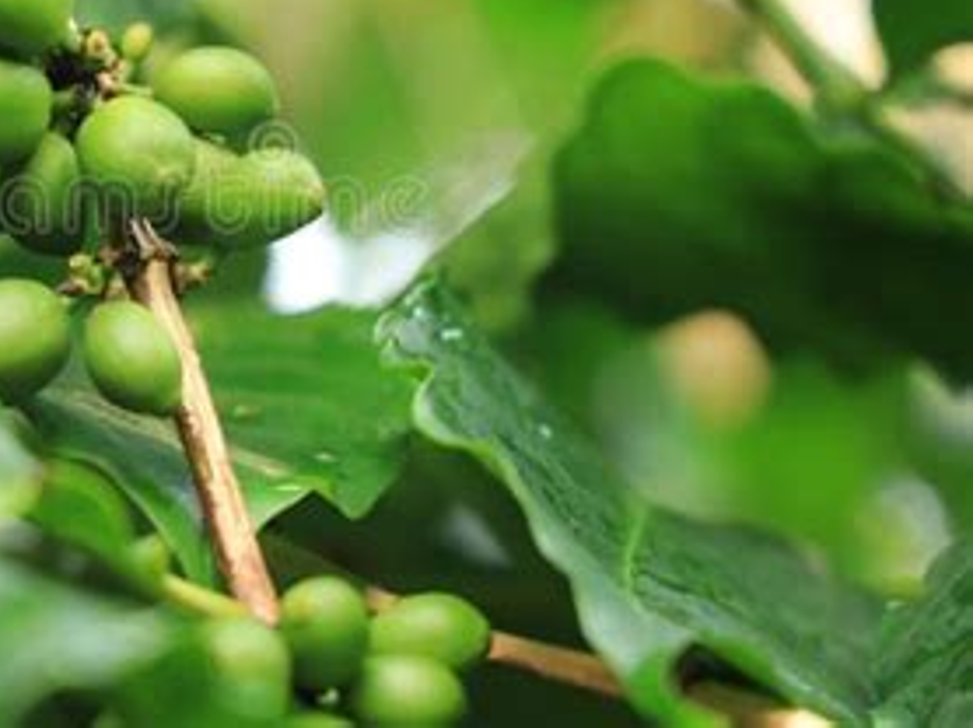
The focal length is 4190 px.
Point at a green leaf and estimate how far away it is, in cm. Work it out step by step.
Pixel: (267, 421)
Edge pixels: (57, 453), (404, 397)
Span in pixels = √((404 - 57)² + (453 - 397)²) = 351 px
Actual span ≈ 4.0 cm
Depth = focal length × actual span / span in pixels = 4190 × 4.0 / 351 = 47.7 cm
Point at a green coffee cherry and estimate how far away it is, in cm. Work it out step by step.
Pixel: (246, 197)
Edge pixels: (180, 208), (323, 187)
Span in pixels = √((323 - 180)² + (208 - 187)²) = 145 px
Actual span ≈ 1.5 cm
Depth = focal length × actual span / span in pixels = 4190 × 1.5 / 145 = 43.3 cm
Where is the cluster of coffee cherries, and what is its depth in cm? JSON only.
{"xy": [92, 169], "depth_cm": 43.8}
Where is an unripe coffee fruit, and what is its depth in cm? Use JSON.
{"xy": [8, 337], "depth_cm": 43.1}
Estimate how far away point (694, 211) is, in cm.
57.3
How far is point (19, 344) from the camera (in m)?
0.43
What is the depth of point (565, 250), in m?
0.60
